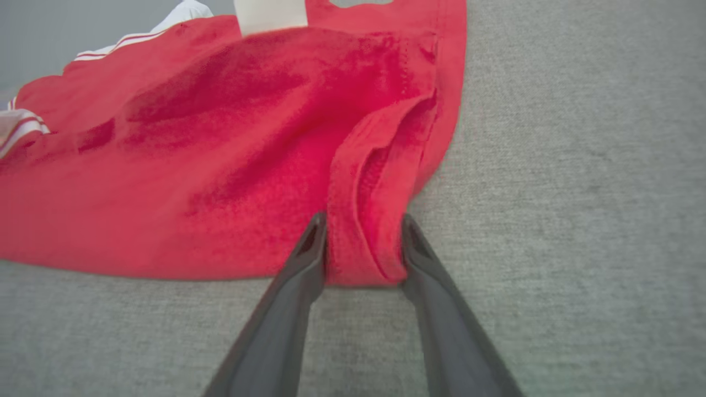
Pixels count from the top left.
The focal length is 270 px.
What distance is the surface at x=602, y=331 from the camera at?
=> 7.5 cm
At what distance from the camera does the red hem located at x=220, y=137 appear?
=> 14.9 cm
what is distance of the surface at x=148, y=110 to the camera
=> 15.8 cm
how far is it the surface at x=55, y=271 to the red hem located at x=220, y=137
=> 10.4 cm
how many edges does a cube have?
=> a cube has twelve edges.
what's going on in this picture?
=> a gripper with two dark grey fingers is pinching the edge of a red garment with white trim, lying on a grey surface.
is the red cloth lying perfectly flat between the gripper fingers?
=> no, it's bunched up into a fold there.
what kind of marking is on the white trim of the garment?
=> red and white stripes
